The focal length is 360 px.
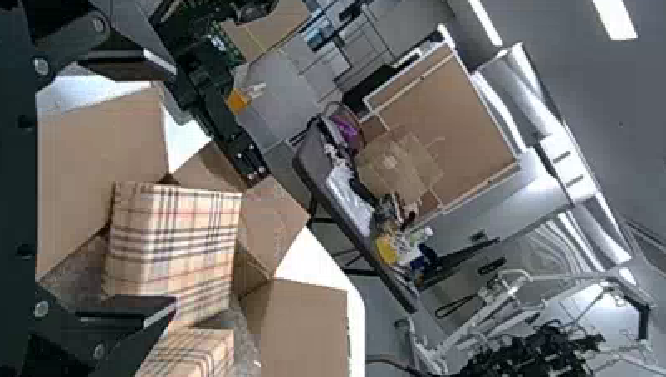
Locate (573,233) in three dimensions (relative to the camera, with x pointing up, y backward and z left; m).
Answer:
(-0.612, -4.840, -3.291)

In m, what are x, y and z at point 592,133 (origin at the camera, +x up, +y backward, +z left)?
(0.611, -3.921, -2.880)

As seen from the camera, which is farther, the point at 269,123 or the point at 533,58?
the point at 533,58

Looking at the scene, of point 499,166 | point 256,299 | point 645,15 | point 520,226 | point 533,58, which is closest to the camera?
point 256,299

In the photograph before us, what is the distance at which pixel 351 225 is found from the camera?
1.280m

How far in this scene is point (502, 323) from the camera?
11.268ft

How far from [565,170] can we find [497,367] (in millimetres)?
2399

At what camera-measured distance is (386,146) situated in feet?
5.654

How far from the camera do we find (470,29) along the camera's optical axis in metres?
5.642

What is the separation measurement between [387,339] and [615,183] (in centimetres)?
337.8

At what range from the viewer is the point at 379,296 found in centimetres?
333.3

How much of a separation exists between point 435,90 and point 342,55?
3093 mm

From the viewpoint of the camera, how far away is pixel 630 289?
7.885 ft

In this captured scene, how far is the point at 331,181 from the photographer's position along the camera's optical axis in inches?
51.91

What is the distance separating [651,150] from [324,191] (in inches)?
136.79

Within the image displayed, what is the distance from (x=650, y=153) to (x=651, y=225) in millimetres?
1275

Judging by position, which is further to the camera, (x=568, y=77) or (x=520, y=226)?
(x=520, y=226)

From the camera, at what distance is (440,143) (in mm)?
3400

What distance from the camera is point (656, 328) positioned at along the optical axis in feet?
17.301

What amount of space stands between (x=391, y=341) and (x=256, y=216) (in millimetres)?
2948

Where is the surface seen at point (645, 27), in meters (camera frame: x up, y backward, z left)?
(1.093, -2.381, -2.114)

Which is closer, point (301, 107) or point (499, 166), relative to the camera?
point (301, 107)

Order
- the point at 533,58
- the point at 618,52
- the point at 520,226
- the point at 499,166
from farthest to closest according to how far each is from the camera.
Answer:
the point at 520,226, the point at 533,58, the point at 499,166, the point at 618,52
